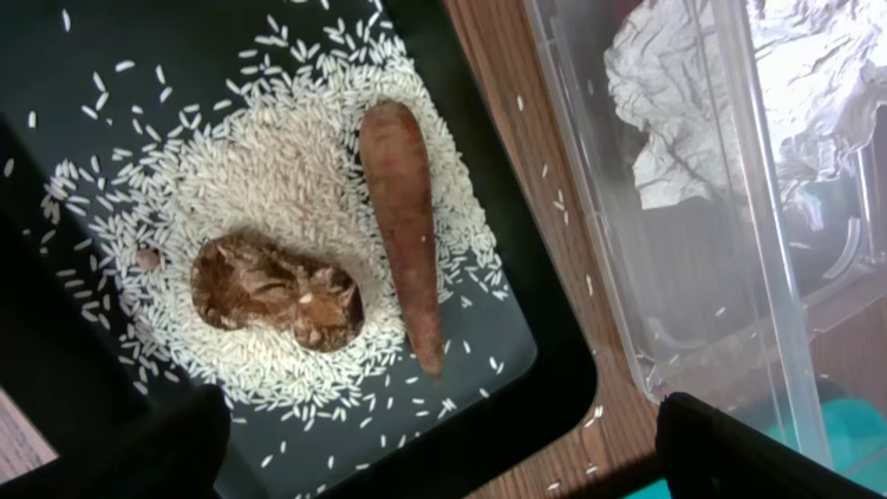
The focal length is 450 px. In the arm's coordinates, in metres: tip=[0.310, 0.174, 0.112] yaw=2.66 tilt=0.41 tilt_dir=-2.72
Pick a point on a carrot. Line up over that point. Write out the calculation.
Carrot: at (392, 144)
Spot straight below the gripper: (377, 290)
Error right in the image ~ 0.004 m
Error up in the image ~ 0.063 m
Image right, in the arm's axes = (cos(yaw), sin(yaw)) = (cos(2.66), sin(2.66)) = (-0.886, 0.463)
Image up, in the arm's axes = (-sin(yaw), cos(yaw)) = (-0.463, -0.886)
Move = error right * image right + error up * image up = 0.004 * (-0.886, 0.463) + 0.063 * (-0.463, -0.886) = (-0.033, -0.054) m
New position = tip + move = (0.310, 0.174) + (-0.033, -0.054) = (0.277, 0.120) m
Length of the move = sqrt((-0.033)**2 + (-0.054)**2) = 0.063 m
Lined up already (within 0.02 m)? 0.063 >= 0.02, so no
